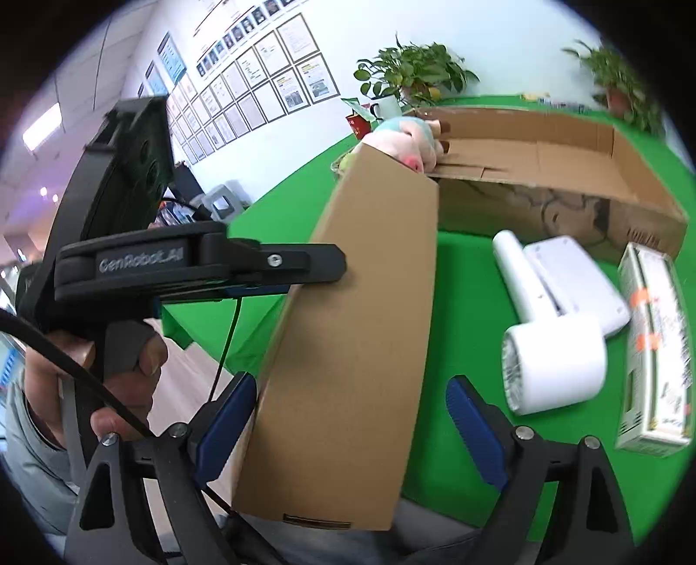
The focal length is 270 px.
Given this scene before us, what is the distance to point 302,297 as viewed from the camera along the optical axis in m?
0.12

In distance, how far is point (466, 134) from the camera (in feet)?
1.28

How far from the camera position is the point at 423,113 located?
15.85 inches

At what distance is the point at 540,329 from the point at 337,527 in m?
0.13

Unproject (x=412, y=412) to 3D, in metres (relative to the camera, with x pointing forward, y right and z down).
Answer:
(0.114, 0.029, 0.053)

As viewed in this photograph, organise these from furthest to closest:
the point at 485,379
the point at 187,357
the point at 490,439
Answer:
1. the point at 187,357
2. the point at 485,379
3. the point at 490,439

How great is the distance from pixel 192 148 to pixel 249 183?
91.9 centimetres

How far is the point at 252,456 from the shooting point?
0.279 feet

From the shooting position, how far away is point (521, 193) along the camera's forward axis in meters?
0.17

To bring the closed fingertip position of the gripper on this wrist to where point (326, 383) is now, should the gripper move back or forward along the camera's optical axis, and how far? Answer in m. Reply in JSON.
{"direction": "back", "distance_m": 0.025}

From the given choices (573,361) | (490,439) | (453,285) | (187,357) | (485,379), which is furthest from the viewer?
(187,357)

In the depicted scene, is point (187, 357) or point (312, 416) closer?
point (312, 416)

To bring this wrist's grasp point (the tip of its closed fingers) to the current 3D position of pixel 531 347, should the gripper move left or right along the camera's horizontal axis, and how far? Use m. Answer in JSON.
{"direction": "right", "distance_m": 0.085}

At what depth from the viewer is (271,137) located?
153.3 centimetres

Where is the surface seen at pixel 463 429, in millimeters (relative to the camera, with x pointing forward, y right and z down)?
(85, 43, 49)

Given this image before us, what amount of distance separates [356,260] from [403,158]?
180 mm

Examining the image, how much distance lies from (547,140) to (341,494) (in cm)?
53.2

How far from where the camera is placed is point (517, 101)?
573 millimetres

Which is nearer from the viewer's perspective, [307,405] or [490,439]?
[490,439]

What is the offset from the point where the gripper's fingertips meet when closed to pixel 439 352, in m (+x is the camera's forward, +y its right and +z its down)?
(0.044, 0.060, 0.000)

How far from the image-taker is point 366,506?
0.295 ft

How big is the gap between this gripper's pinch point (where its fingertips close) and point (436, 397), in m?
0.06

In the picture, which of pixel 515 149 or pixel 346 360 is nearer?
pixel 346 360

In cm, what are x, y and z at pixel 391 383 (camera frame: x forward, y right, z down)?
(11.5, 1.9, 3.8)

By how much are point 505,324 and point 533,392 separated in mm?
77

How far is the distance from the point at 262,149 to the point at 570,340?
206.6 cm

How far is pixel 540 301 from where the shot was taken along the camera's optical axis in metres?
0.13
